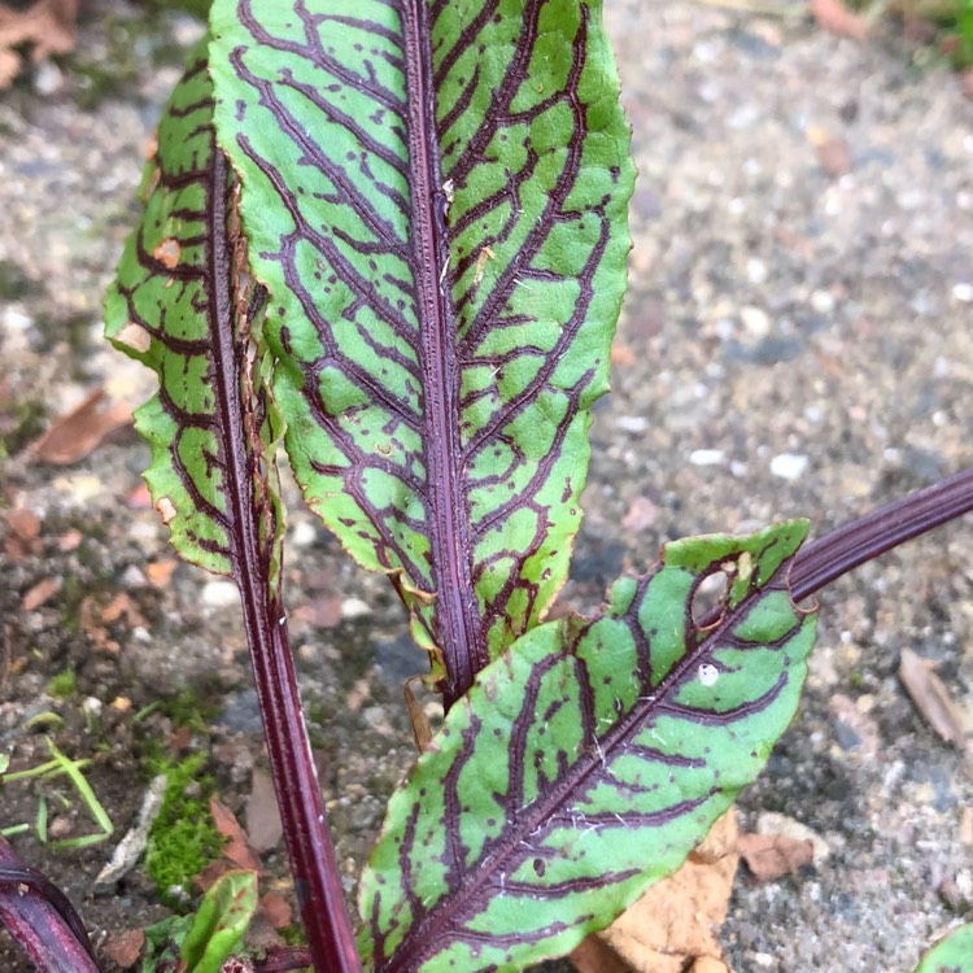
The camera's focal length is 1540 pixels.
Operator: Give me the depth of the leaf underside @ (199, 347).
Robot: about 17.2cm
Operator: Tell me the distance between the camera and the hole in leaf @ (708, 596).
Robot: about 19.6cm
Operator: Tell me the distance from the viewpoint to the surface at (144, 746).
Robot: about 18.1cm
